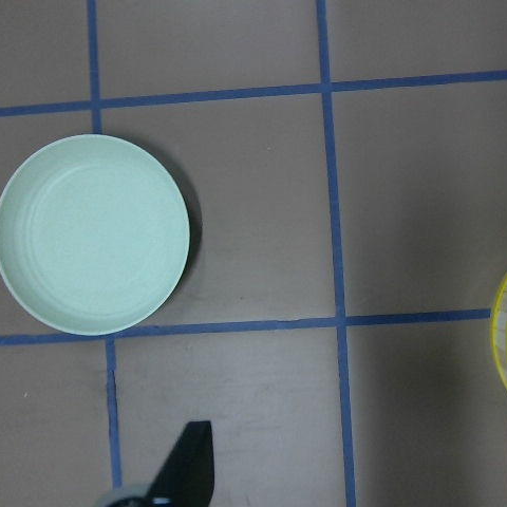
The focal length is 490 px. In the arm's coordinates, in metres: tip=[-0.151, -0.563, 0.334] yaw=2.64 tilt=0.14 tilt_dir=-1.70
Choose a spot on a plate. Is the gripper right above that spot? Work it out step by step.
Plate: at (91, 221)
Spot straight below the gripper: (350, 318)
Error right in the image: about -0.267 m
Error up in the image: about 0.102 m
Image right, in the arm's axes = (cos(yaw), sin(yaw)) = (cos(2.64), sin(2.64)) = (-0.877, 0.481)
Image up, in the arm's axes = (-sin(yaw), cos(yaw)) = (-0.481, -0.877)
Move = error right * image right + error up * image up = -0.267 * (-0.877, 0.481) + 0.102 * (-0.481, -0.877) = (0.185, -0.218) m
Target = tip + move = (-0.151, -0.563) + (0.185, -0.218) = (0.034, -0.781) m
Distance to move = sqrt(0.185^2 + (-0.218)^2) = 0.286 m
Lined up (within 0.02 m)? 0.286 >= 0.02, so no
